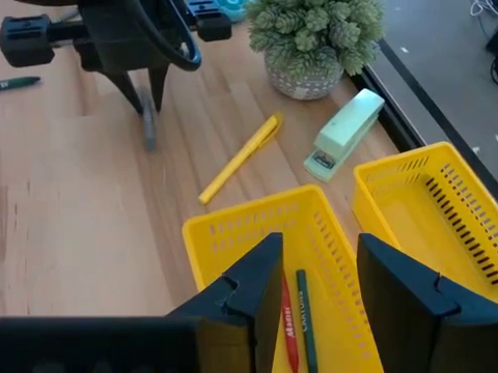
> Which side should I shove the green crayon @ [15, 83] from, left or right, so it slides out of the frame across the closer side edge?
Right.
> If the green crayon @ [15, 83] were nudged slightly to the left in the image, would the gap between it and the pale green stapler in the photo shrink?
No.
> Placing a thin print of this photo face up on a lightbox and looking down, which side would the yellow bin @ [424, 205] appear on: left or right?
Right.
